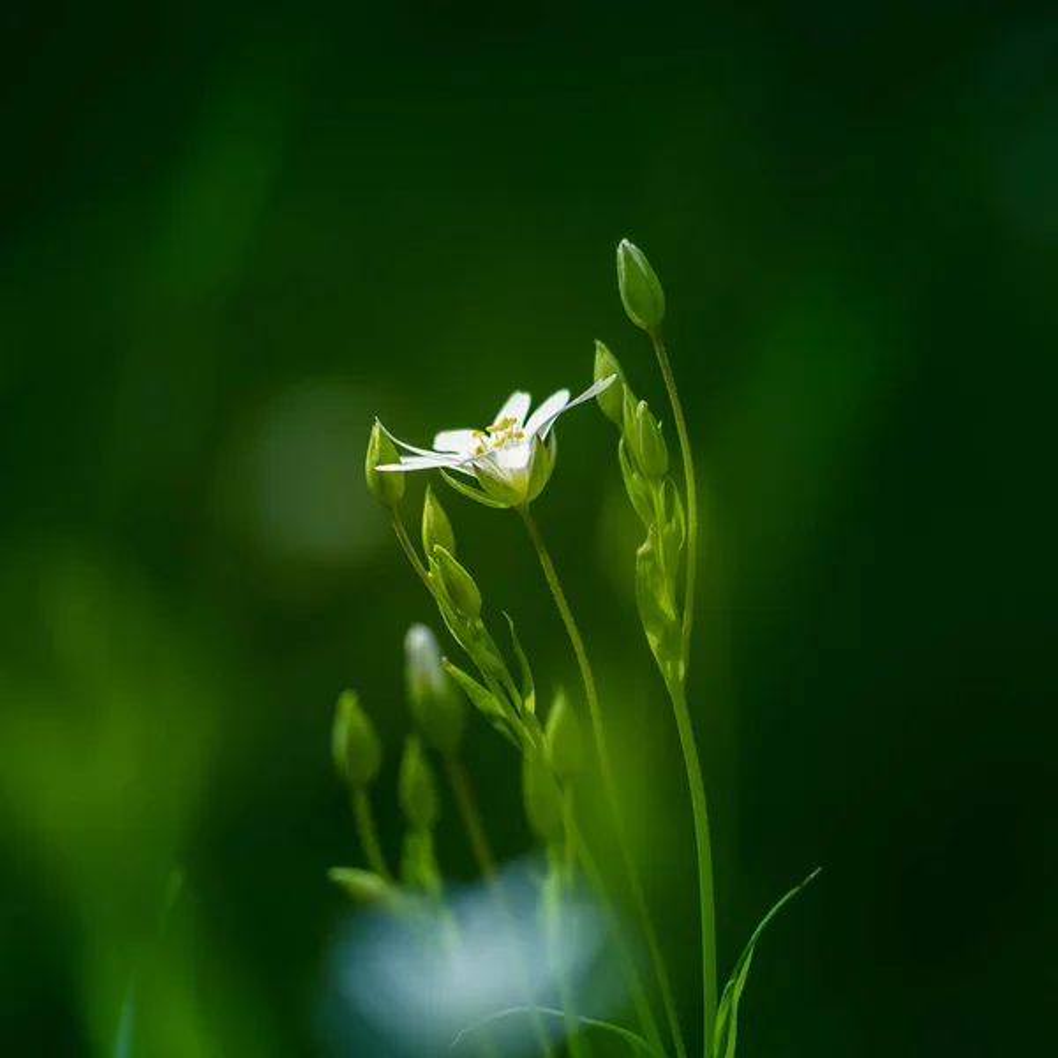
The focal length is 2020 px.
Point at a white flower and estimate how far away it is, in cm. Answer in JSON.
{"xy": [499, 448], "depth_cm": 18.0}
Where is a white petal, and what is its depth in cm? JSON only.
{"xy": [422, 462], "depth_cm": 17.4}
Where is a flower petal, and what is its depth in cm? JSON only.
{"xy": [575, 402], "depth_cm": 16.3}
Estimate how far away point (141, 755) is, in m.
0.24
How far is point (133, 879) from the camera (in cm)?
22.5
